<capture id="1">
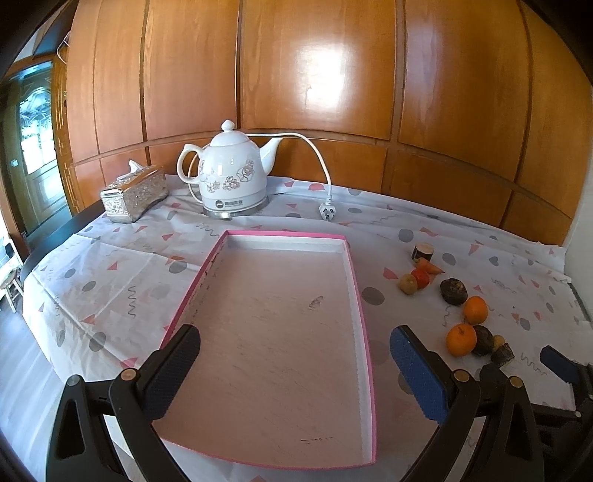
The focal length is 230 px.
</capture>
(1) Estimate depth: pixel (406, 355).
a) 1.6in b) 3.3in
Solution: b) 3.3in
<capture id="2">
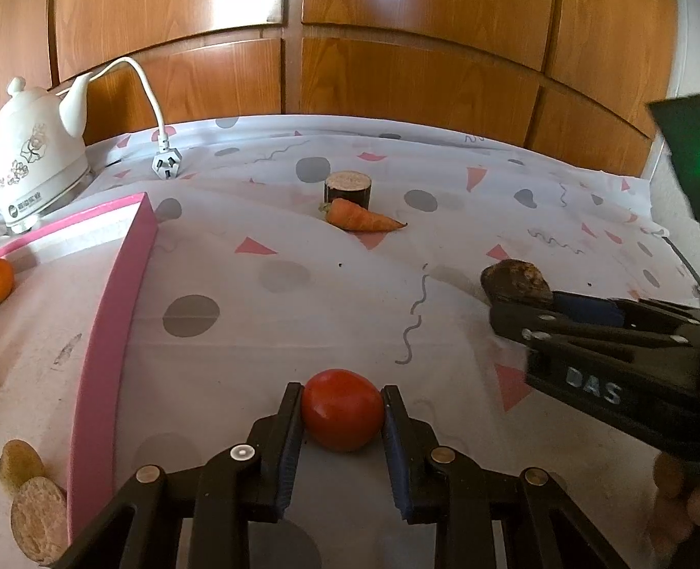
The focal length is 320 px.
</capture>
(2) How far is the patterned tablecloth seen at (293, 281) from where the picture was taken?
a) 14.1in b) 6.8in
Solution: b) 6.8in
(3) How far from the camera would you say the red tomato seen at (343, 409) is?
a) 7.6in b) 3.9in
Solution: b) 3.9in
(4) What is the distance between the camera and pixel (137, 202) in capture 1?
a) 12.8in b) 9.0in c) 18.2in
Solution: c) 18.2in
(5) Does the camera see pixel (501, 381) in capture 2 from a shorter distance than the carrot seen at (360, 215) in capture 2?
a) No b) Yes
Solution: b) Yes
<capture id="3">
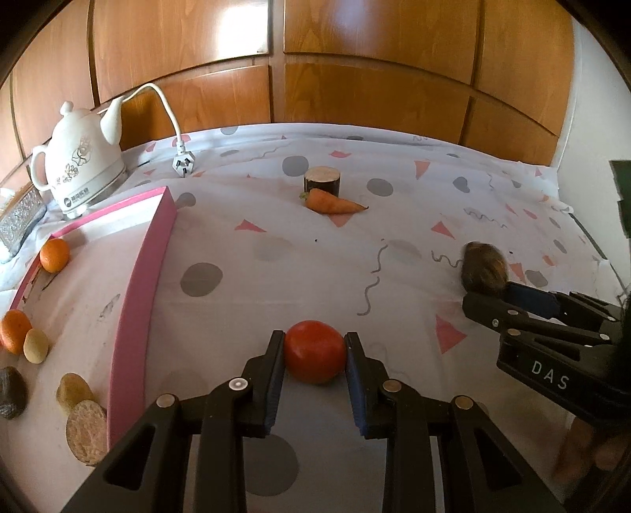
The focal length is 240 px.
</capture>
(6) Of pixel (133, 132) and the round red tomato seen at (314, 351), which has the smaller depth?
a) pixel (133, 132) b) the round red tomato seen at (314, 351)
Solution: b) the round red tomato seen at (314, 351)
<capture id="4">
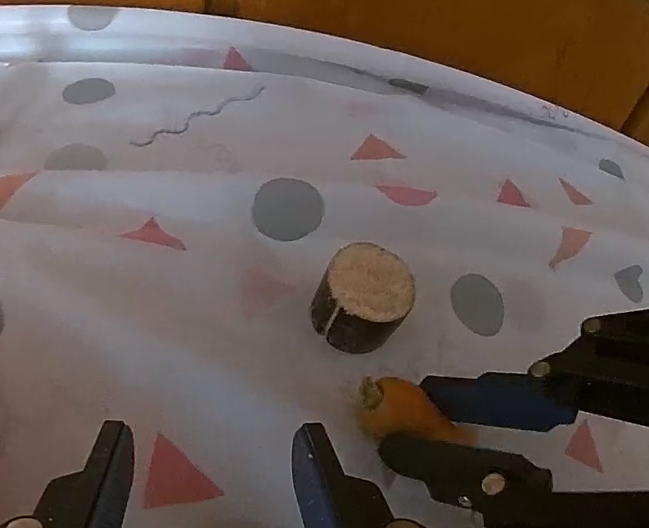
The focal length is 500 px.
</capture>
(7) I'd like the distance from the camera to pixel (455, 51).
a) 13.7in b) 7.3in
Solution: a) 13.7in
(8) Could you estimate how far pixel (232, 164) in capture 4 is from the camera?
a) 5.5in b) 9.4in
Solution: b) 9.4in
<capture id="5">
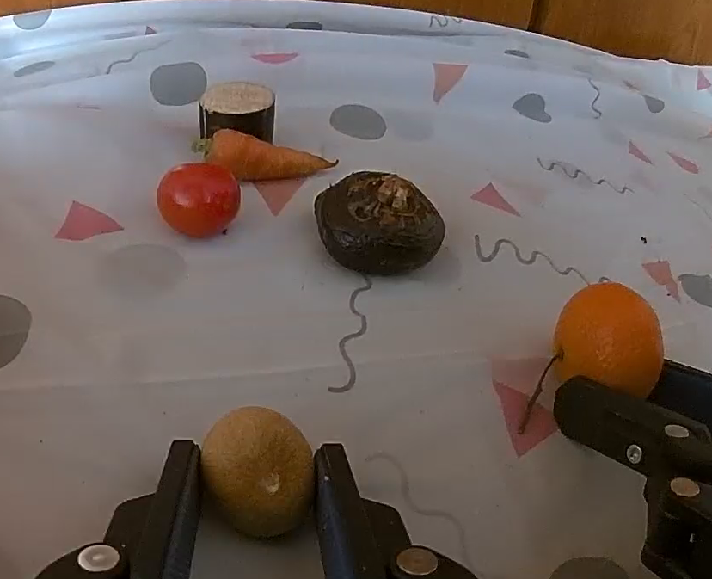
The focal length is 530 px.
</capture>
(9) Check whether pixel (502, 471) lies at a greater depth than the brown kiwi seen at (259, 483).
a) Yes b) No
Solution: a) Yes
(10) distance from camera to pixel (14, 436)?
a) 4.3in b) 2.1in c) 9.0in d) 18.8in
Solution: a) 4.3in
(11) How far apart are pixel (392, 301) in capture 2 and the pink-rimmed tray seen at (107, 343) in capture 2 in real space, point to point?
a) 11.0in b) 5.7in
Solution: b) 5.7in
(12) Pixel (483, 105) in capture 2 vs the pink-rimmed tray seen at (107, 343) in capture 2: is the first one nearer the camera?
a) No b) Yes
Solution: a) No
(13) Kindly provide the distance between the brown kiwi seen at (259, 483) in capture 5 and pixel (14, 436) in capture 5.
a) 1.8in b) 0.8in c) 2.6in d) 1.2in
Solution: c) 2.6in
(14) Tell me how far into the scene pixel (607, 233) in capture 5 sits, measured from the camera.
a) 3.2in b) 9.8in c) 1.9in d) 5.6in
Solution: b) 9.8in
